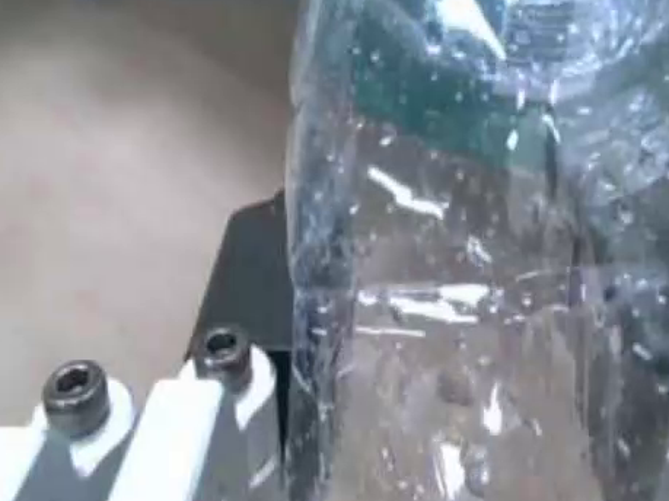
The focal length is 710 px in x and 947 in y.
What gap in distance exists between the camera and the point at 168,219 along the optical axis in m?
0.531

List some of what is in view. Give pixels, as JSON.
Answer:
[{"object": "bottle", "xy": [496, 267]}]

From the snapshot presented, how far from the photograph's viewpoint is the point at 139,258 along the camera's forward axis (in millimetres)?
514

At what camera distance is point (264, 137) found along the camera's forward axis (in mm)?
565

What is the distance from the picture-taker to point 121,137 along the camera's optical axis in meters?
0.600

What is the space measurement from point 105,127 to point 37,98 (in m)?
0.097

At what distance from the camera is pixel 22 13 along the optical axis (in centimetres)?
75.9

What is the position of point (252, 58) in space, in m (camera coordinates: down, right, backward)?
(-0.126, -0.070, -0.621)

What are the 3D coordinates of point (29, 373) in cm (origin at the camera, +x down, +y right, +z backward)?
(5.9, -19.6, -47.9)

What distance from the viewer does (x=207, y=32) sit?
2.169 ft

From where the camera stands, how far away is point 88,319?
0.493 metres

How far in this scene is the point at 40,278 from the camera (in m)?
0.527
